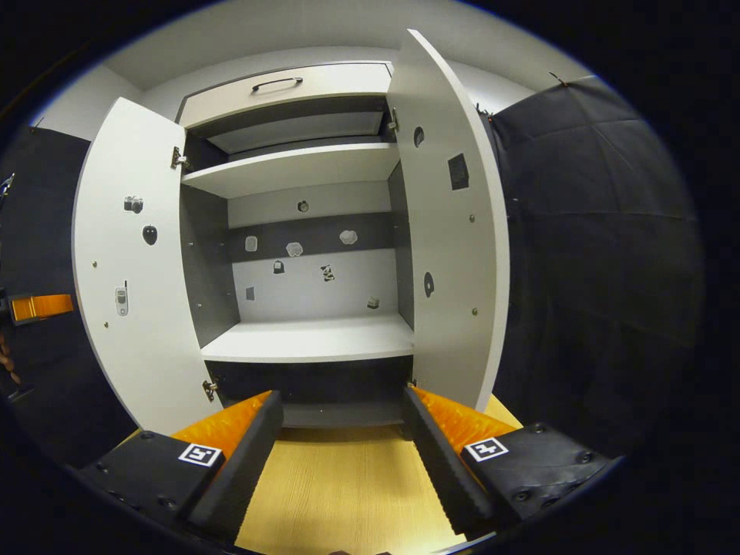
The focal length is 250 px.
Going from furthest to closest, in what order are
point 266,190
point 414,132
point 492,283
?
point 266,190
point 414,132
point 492,283

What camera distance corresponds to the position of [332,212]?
692mm

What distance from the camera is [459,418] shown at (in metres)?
0.099

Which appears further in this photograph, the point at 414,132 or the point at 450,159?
the point at 414,132

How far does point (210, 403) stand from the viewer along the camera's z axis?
42.7cm

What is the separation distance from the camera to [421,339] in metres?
0.417

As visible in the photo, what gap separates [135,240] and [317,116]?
0.529 m

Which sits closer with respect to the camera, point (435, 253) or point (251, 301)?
point (435, 253)

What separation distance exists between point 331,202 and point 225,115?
0.415 meters

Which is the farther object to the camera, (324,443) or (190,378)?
(324,443)

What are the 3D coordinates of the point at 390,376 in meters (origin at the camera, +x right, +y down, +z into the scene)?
(0.067, 0.329, 0.673)

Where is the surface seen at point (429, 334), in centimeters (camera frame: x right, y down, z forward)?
(9.6, 10.1, 37.2)

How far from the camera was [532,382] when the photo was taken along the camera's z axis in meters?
0.804

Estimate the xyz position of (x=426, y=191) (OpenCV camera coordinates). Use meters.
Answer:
(0.083, -0.137, 0.324)

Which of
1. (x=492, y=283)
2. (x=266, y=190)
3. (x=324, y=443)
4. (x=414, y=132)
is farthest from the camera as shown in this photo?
(x=266, y=190)

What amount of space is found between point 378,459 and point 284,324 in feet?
1.661

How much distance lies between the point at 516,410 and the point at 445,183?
1174 mm

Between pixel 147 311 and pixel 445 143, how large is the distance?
0.533 metres

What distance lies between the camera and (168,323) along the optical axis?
1.157 feet

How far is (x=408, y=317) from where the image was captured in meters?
0.628

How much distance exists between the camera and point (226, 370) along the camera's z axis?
55.0 centimetres

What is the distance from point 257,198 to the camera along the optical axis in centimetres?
66.6

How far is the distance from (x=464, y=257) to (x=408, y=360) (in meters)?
0.362
